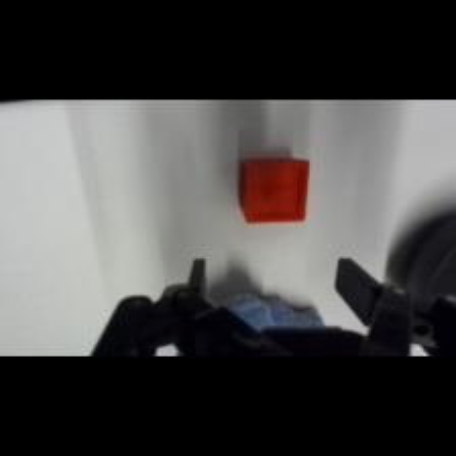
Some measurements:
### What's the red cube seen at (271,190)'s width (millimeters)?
It measures about 59 mm.

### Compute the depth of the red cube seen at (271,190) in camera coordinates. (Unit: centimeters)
22 cm.

